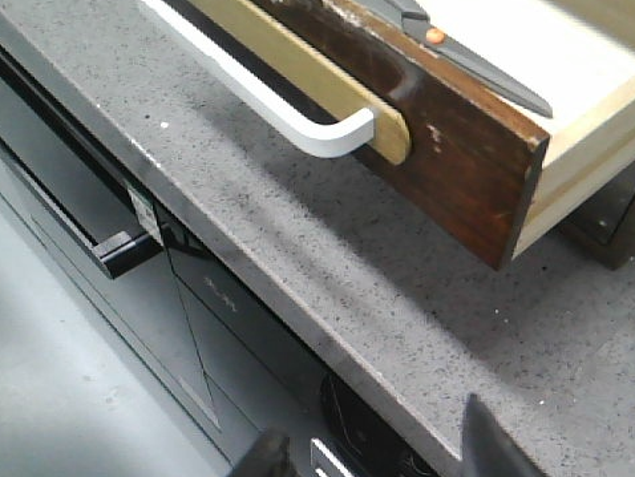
**Question:** The drawer at pixel 498,170 stays where it is. Does the scissors at pixel 510,89 need to move up or down in the image to get there?
**Answer:** down

**Question:** To come in line with the gripper, should the drawer at pixel 498,170 be moved right or left in this photo?
**Answer:** left

**Question:** The camera is staying still. Which way should the scissors at pixel 510,89 move so it's centred from side to side in the photo?
**Answer:** left

